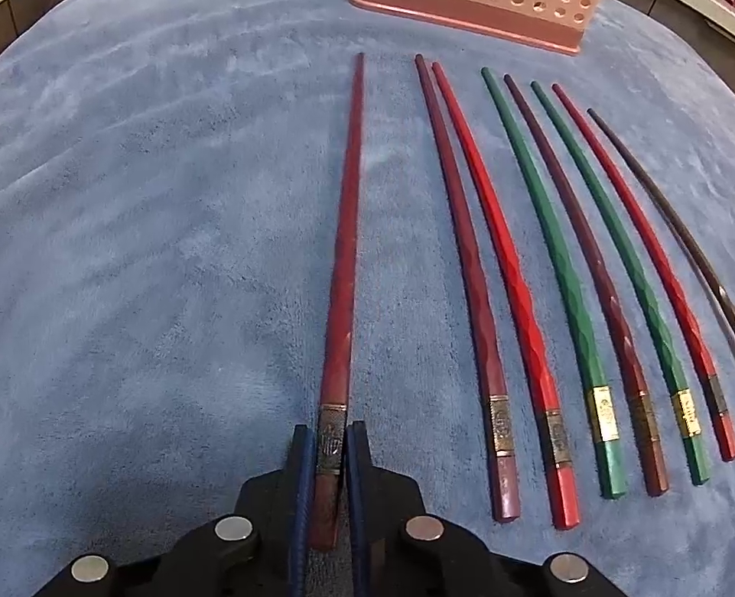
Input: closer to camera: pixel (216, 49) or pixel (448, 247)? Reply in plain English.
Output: Pixel (448, 247).
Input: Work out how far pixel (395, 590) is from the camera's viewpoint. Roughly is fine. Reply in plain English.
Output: Roughly 0.06 meters from the viewpoint.
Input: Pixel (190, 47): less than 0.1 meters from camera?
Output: Nope
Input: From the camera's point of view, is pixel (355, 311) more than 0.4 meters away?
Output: Nope
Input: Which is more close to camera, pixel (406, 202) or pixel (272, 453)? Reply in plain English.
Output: Pixel (272, 453), I think.
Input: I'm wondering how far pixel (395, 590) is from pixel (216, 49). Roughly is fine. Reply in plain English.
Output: Just about 0.26 meters.
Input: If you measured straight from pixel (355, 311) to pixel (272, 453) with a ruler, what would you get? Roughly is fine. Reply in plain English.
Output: I'd say 0.05 meters.
